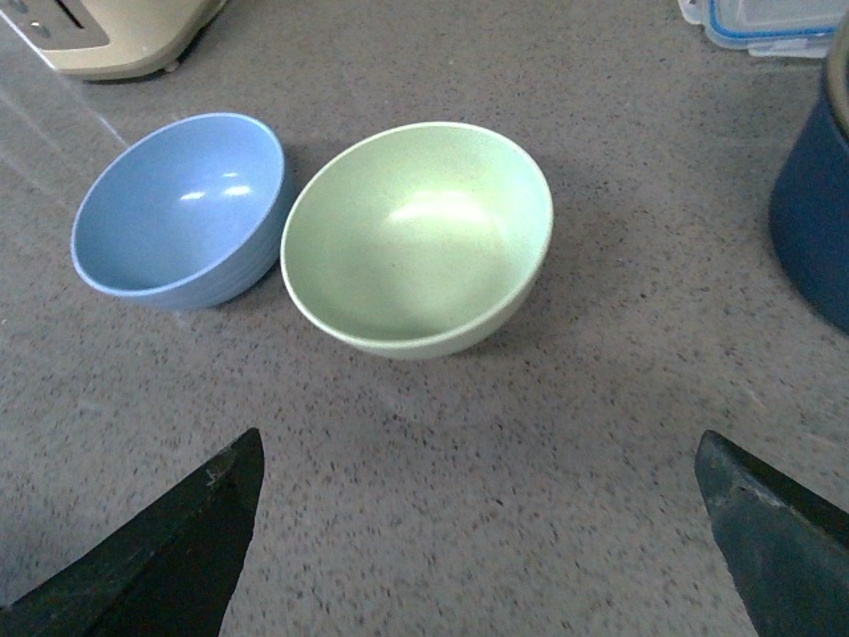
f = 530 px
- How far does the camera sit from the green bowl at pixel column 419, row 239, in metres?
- 0.304 m
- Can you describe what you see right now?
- I see a blue bowl and a pale green bowl side by side on a speckled grey surface, with a dark blue container, part of a clear-and-blue plastic container and a cream-coloured object at the edges, and my dark gripper fingers in the foreground.
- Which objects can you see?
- Blue bowl, pale green bowl, dark blue container, clear plastic container with blue trim, part of a cream-coloured object
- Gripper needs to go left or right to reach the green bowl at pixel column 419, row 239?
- Left
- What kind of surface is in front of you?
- A grey speckled countertop
